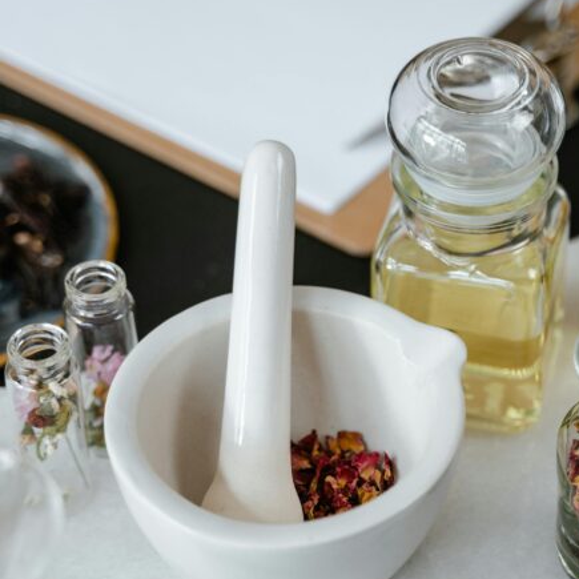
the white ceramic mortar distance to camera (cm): 85.3
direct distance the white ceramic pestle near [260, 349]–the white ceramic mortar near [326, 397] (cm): 5.6
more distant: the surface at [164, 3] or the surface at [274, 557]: surface at [164, 3]
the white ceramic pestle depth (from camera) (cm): 80.3
